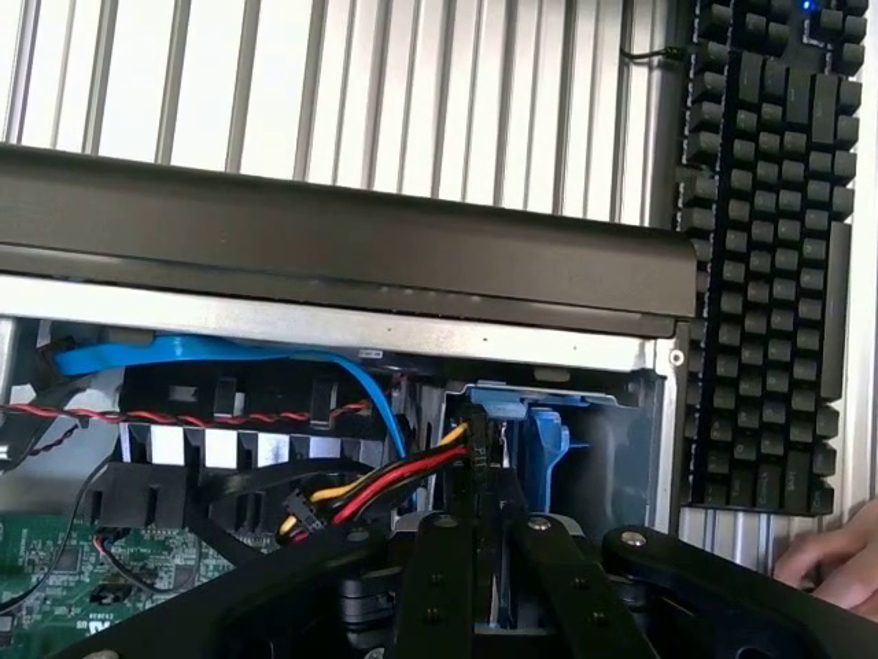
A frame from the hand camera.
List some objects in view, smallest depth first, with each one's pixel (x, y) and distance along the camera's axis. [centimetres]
- blue flat cable: [163, 349]; 15.4 cm
- blue plastic bracket: [546, 440]; 19.4 cm
- green circuit board: [82, 597]; 27.8 cm
- black keyboard: [766, 201]; 33.1 cm

